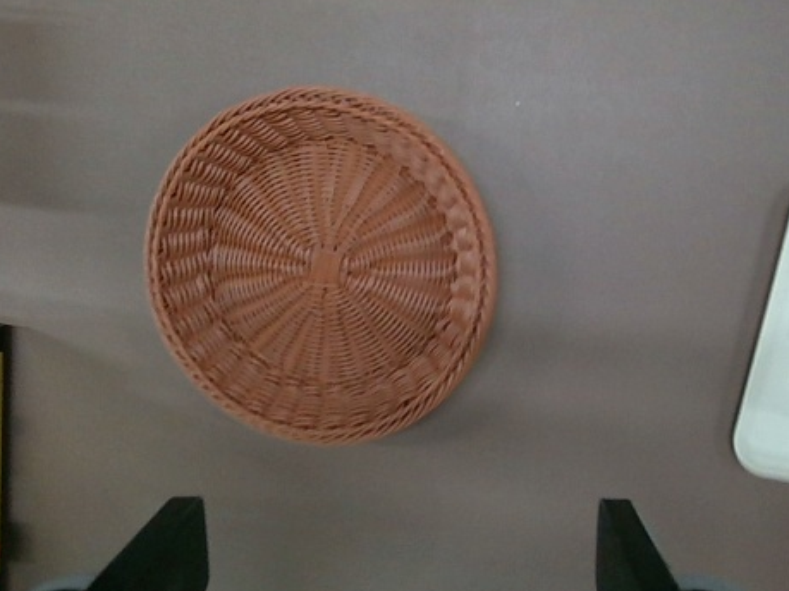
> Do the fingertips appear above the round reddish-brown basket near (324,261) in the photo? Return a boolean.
false
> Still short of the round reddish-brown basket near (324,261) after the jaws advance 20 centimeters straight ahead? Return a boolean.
true
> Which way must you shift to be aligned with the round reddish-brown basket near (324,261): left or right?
left
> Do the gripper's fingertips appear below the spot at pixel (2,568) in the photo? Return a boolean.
false
